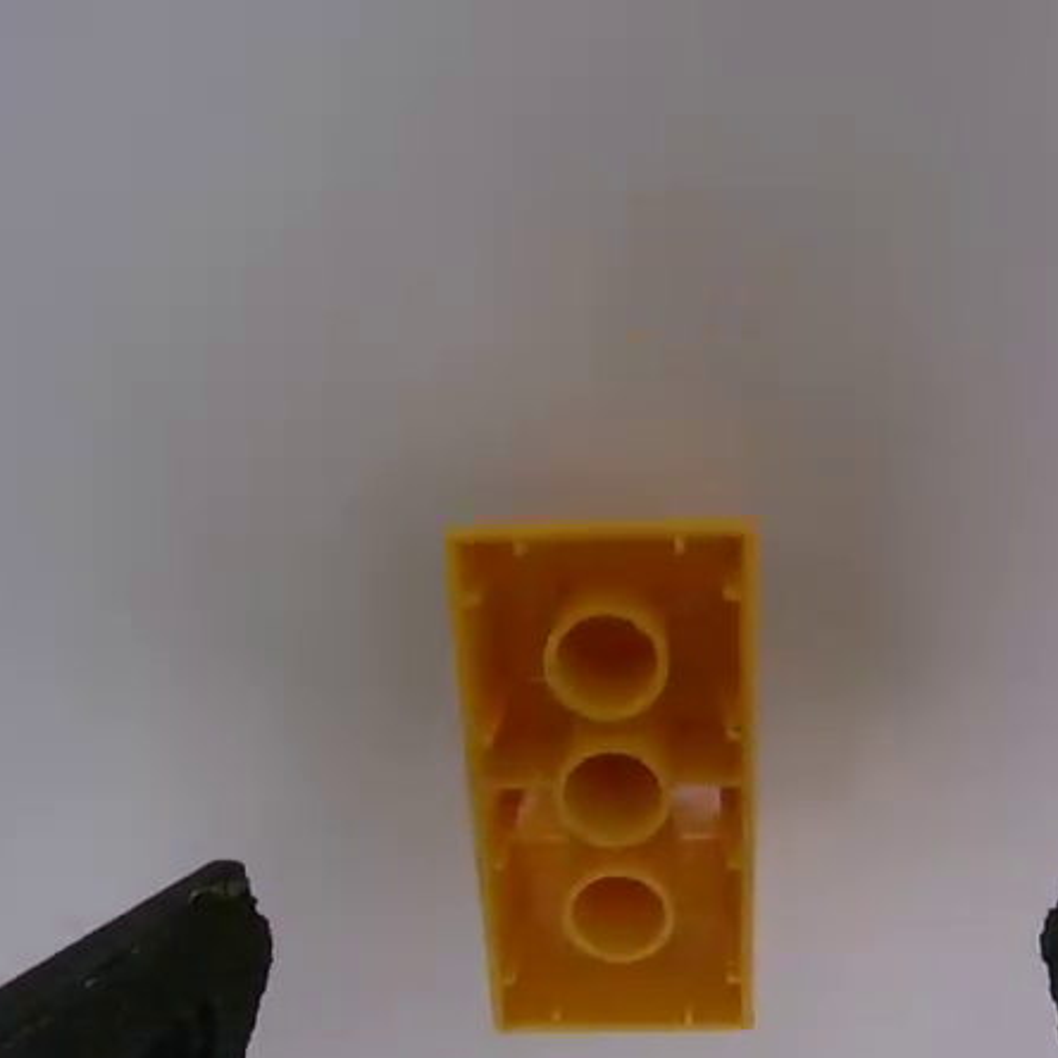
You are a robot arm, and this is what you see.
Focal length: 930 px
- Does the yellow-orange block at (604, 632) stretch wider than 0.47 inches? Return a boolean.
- True
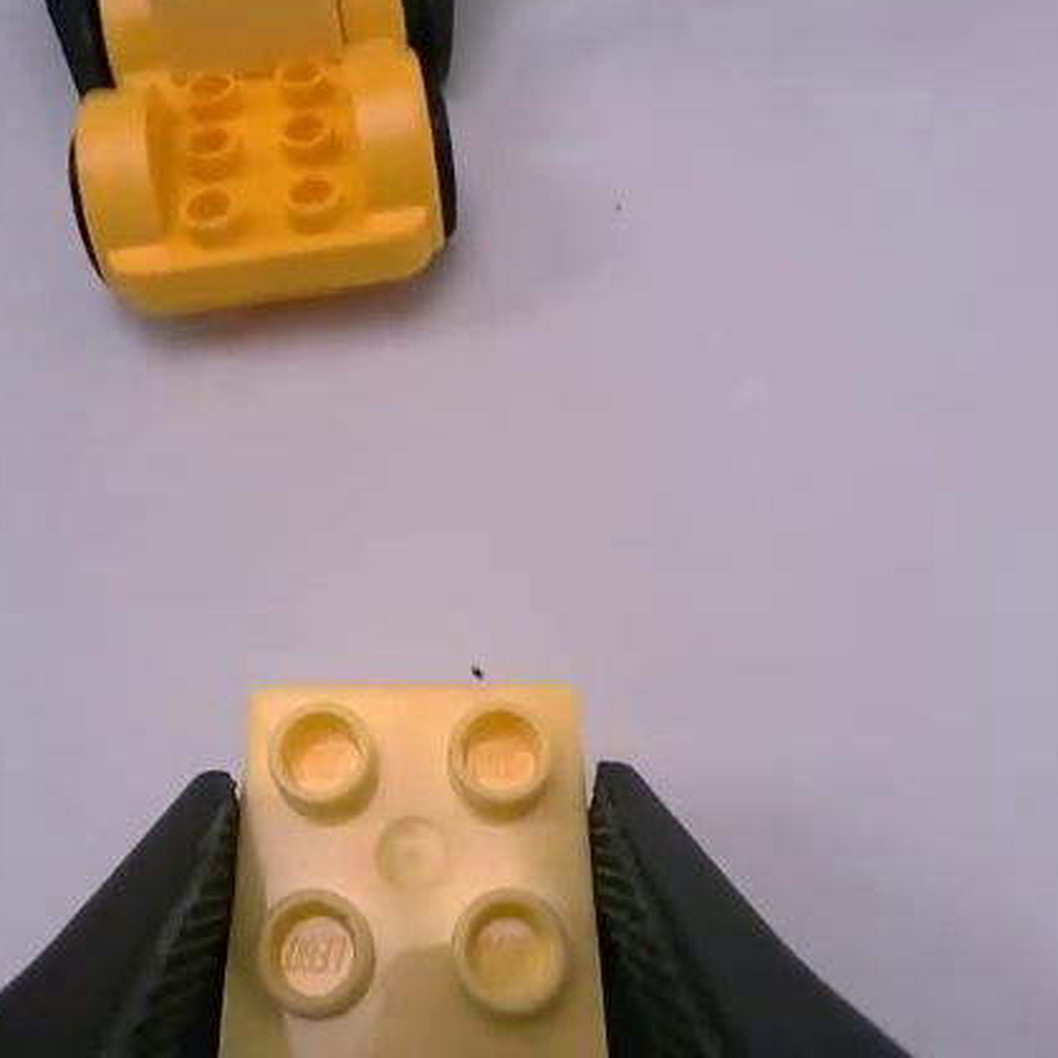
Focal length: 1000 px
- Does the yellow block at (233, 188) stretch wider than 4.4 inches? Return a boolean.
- False
